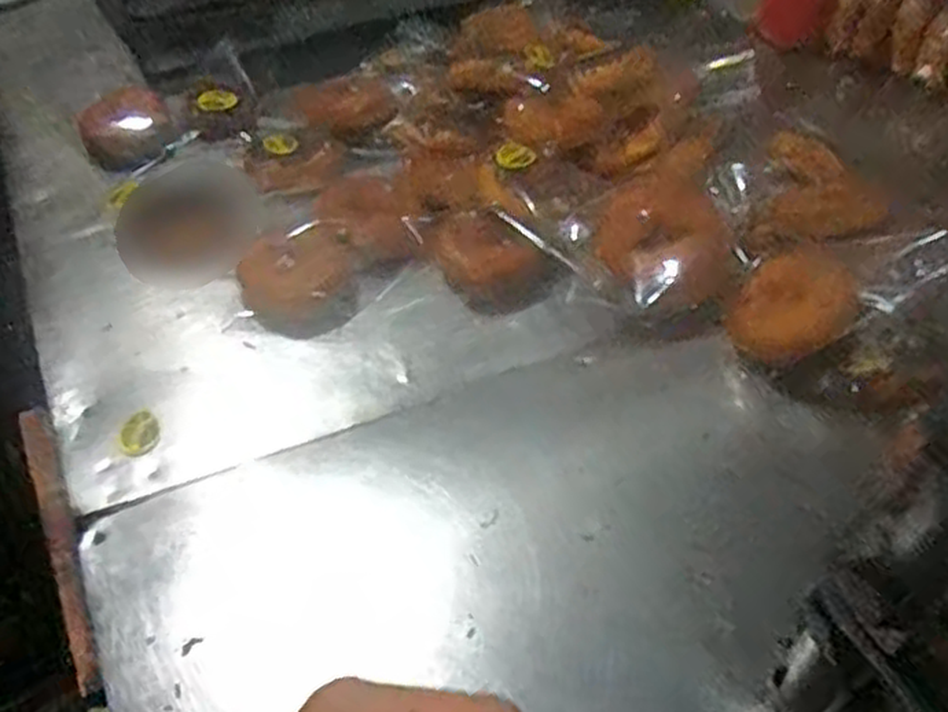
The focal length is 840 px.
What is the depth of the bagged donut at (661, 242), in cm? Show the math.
Edges: (591, 243), (731, 242)
Physical size ≈ 11.7 cm
Apparent size = √((731 − 591)² + (243 − 242)²) = 140 px
Depth = focal length × physical size ÷ apparent size = 840 × 11.7 ÷ 140 = 70.2 cm
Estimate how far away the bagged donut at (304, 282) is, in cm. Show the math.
Edges: (236, 278), (357, 278)
Physical size ≈ 10.2 cm
Apparent size = 357 − 236 = 121 px
Depth = focal length × physical size ÷ apparent size = 840 × 10.2 ÷ 121 = 70.8 cm
